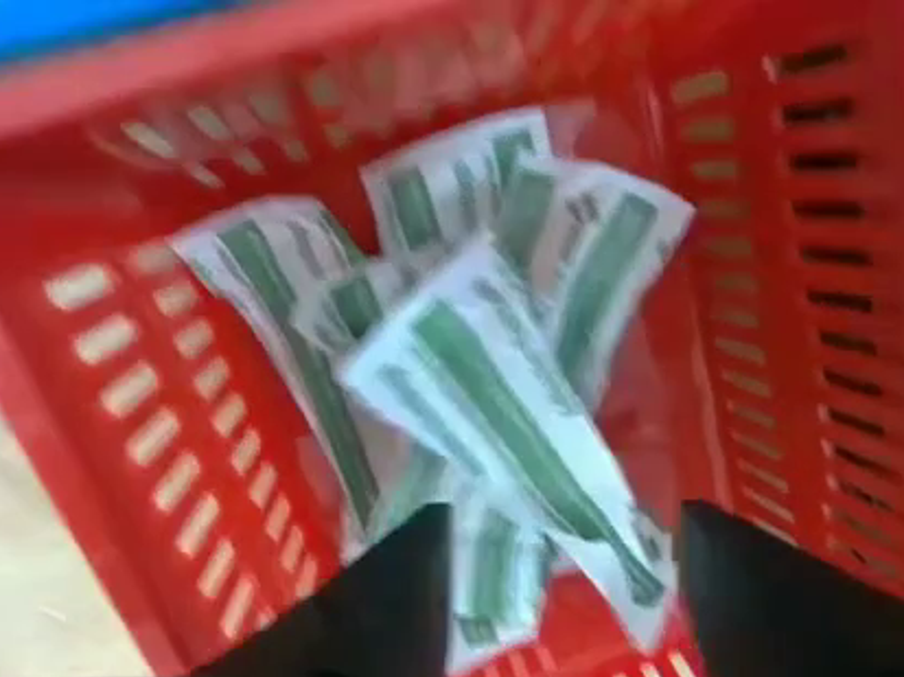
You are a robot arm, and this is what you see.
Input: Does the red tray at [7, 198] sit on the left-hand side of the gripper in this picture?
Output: yes
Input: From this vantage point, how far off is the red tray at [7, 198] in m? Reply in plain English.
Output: 0.073 meters.
